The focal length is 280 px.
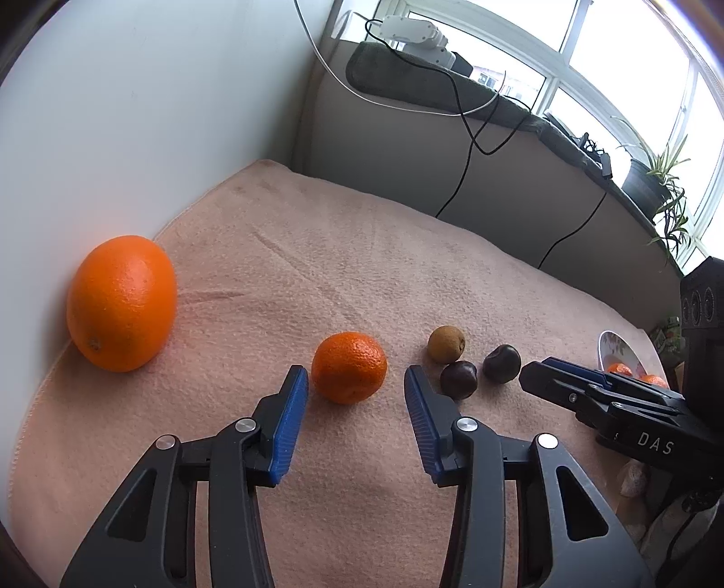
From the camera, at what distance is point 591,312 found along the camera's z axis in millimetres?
305

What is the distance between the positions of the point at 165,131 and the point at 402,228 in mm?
230

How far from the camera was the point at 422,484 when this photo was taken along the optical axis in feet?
0.378

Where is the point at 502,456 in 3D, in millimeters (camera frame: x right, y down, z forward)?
(41, 43, 61)

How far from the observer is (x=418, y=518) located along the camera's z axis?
102 millimetres

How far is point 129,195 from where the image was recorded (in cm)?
12.1

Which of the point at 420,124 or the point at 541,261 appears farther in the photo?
the point at 541,261

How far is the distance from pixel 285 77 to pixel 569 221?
51.7 cm

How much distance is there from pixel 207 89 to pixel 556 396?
312 mm

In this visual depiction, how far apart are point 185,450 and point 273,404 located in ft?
0.116

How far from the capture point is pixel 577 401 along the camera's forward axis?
0.108m

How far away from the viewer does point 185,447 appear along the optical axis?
2.55 inches

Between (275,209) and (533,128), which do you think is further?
(533,128)

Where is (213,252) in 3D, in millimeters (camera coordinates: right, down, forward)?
(-103, -35, 180)

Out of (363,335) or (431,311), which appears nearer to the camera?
(363,335)

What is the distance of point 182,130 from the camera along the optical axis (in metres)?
0.143

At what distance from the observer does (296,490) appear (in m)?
0.100

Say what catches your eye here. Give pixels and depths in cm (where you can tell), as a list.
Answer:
- big orange (121, 302): 8.7 cm
- pink blanket (362, 253): 22.6 cm
- potted plant (652, 181)
- small tangerine (349, 367): 12.1 cm
- white wall (136, 113)
